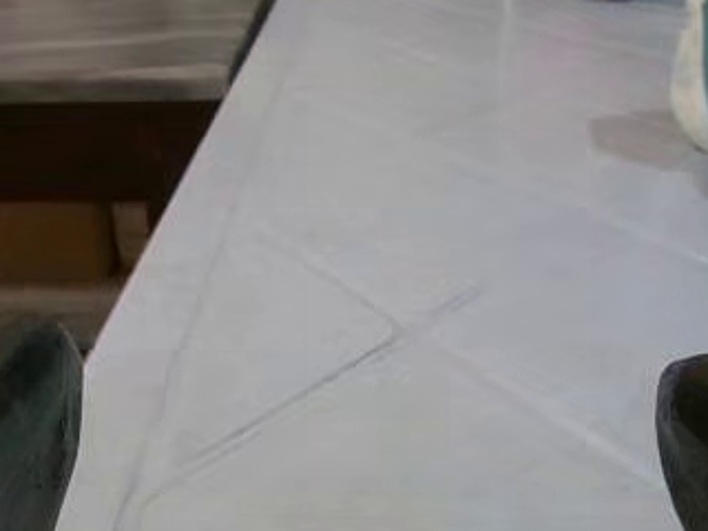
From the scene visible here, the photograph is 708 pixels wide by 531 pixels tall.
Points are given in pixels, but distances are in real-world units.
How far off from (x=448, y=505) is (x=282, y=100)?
1.047 ft

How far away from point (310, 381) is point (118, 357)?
0.187 feet

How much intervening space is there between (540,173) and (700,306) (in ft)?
0.383

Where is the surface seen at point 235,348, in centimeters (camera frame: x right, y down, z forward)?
(-3.5, 2.5, 26.8)

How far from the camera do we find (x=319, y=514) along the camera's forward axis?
20.6cm

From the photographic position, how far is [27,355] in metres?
0.086

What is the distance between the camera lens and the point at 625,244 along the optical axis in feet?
1.100

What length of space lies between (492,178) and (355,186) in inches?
2.33

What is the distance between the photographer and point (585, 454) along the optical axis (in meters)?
0.229

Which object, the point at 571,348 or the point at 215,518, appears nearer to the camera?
the point at 215,518

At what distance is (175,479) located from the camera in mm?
214

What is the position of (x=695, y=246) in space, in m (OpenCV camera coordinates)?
(0.124, -0.007, 0.334)

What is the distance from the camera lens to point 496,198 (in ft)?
1.219

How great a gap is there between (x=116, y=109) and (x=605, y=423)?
0.403 m

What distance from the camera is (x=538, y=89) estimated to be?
1.646 ft

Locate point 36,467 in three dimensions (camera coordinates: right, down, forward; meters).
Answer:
(-0.030, 0.019, 0.085)

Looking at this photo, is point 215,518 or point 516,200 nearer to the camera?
point 215,518

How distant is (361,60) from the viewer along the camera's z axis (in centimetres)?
56.3

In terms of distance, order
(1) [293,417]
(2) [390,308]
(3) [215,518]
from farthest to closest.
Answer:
(2) [390,308], (1) [293,417], (3) [215,518]

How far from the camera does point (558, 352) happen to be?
0.888 ft

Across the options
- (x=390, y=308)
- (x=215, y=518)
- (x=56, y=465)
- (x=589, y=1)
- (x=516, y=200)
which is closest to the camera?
(x=56, y=465)
